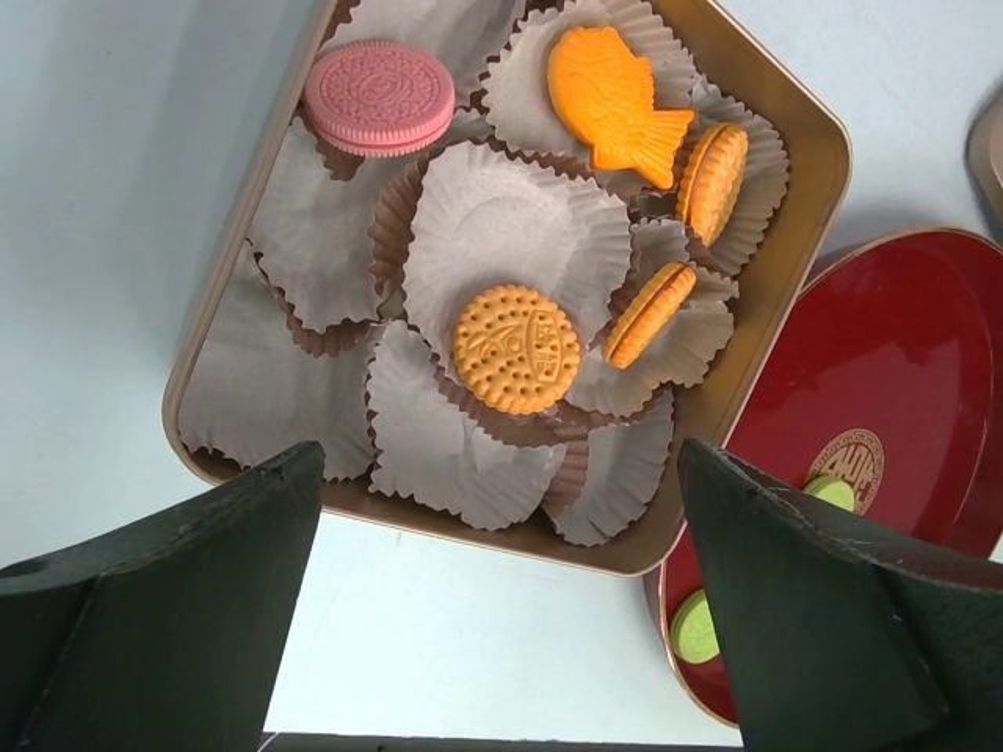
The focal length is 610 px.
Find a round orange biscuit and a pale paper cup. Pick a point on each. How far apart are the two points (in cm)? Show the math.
Round orange biscuit: pixel (517, 351), depth ≈ 22.2 cm
Pale paper cup: pixel (436, 458), depth ≈ 22.2 cm
Difference across the image ≈ 4.8 cm
Depth difference = 22.2 − 22.2 = 0.0 cm
Distance = √(difference across the image² + depth difference²) = √(4.8² + 0.0²) = 4.8 cm
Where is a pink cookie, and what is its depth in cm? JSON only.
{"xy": [381, 97], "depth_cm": 17.8}
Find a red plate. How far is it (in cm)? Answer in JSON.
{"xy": [872, 395], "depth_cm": 35.0}
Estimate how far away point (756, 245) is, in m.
0.25
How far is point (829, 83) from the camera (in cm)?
28.0
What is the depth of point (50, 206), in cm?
17.4
